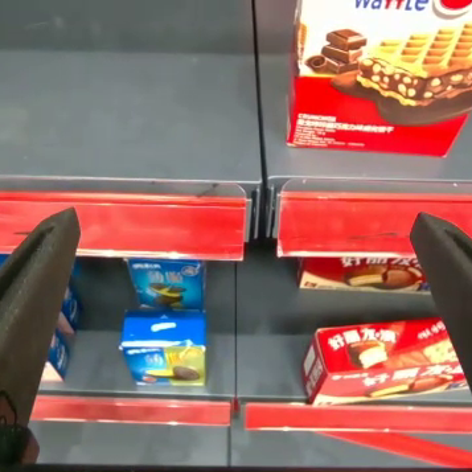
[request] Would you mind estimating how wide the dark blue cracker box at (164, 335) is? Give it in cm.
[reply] around 9.5 cm
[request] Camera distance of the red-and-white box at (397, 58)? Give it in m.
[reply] around 0.212 m
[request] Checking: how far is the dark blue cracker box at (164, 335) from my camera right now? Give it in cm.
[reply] around 48.9 cm
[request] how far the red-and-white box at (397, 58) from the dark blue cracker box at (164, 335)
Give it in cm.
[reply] around 37.2 cm
